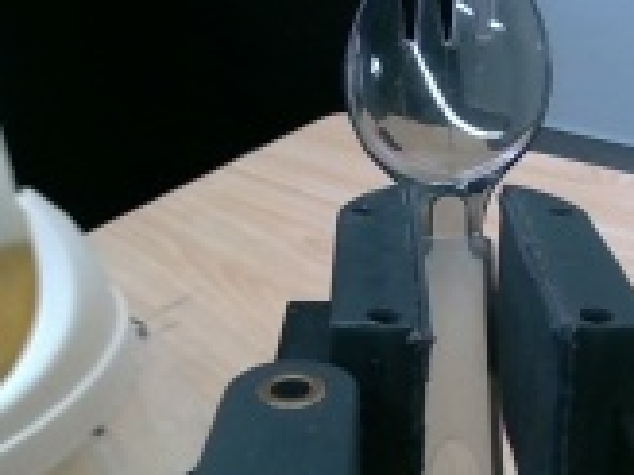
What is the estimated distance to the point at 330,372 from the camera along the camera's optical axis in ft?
0.241

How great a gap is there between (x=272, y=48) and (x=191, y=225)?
111.6 cm

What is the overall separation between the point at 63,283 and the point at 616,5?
1.562m

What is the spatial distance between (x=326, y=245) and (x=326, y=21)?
47.54 inches

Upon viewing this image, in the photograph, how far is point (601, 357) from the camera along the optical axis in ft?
0.246

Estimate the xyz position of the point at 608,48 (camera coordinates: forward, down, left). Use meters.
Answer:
(1.642, -0.383, -0.591)

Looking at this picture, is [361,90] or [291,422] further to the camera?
[361,90]

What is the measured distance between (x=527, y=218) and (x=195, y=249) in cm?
50.1

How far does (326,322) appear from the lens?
0.089m

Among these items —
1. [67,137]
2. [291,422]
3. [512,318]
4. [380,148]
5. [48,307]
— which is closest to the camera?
[291,422]

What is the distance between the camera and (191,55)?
1.574 meters

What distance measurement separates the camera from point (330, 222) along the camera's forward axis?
587 mm

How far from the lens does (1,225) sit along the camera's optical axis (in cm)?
24.6

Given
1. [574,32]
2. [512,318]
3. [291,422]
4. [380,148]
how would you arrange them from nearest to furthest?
[291,422] → [512,318] → [380,148] → [574,32]

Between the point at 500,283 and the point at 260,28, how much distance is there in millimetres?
1607

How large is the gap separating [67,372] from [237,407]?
17.8cm

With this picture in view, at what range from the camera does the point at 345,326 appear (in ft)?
0.255

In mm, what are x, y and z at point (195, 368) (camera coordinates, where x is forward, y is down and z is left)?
(466, 71, 65)

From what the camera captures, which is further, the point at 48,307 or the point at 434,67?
the point at 48,307

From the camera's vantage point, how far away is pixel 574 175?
573 millimetres

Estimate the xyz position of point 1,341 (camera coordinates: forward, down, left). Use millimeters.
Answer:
(255, 30, 92)

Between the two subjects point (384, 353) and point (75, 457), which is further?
point (75, 457)

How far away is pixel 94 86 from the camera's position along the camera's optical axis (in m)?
1.464
